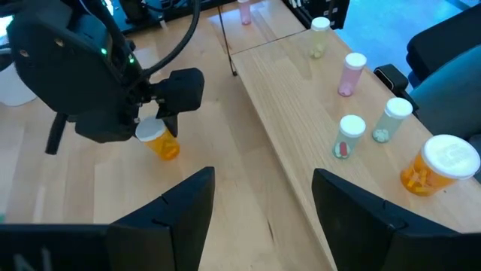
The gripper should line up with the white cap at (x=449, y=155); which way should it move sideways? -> right
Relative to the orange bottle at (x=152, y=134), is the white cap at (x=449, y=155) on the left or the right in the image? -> right
